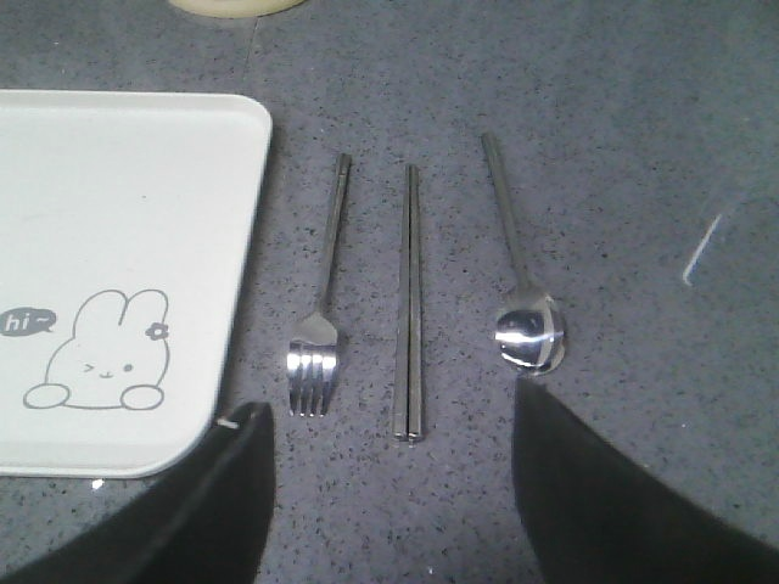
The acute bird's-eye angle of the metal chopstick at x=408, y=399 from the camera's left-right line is 88°.
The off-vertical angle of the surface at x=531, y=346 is 86°.
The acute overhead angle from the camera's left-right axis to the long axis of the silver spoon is 87°.
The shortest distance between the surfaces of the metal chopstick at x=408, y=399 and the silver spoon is 40 millimeters.
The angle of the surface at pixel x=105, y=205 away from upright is 90°.
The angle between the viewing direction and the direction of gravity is 35°.
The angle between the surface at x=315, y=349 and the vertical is 84°.
